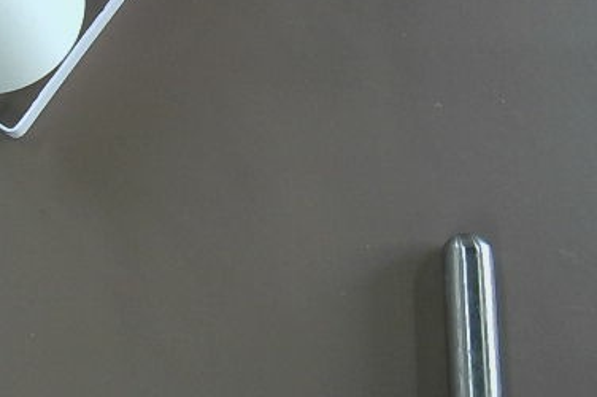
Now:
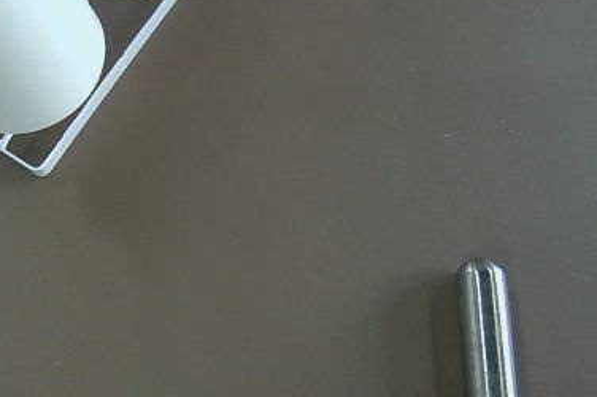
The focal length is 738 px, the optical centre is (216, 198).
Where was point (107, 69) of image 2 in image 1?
[85, 26]
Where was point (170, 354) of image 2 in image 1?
[148, 325]
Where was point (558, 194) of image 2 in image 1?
[548, 169]
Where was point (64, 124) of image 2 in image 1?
[38, 85]
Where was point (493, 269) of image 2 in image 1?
[479, 244]
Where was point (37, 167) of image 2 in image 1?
[11, 128]
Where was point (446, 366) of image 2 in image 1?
[429, 341]
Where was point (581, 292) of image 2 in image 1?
[567, 269]
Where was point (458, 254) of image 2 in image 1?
[444, 229]
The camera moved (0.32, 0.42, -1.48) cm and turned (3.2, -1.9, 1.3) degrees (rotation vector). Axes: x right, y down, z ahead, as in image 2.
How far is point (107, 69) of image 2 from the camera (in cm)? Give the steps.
Match in image 1: (85, 26)
Lens distortion: small
Without the rotation = (85, 26) rotated by (-3.2, 1.9, -1.3) degrees = (108, 72)
Shift in y = 72 - 69 = 3 px, too small to triangulate
Estimated depth ~ 40.7 cm
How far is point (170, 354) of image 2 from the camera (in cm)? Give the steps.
Match in image 1: (148, 325)
Lens distortion: small
Without the rotation = (148, 325) rotated by (-3.2, 1.9, -1.3) degrees = (175, 369)
Shift in y = 369 - 354 = 15 px
Pixels from centre = 369 - 198 = 171 px
Depth = (focal length * move down - pixels from centre * move ahead) / shift = (738 * 0.42 - 171 * (-1.48)) / 15 = (309.96 - (-253.08)) / 15 = 563.04 / 15 = 37.5 cm
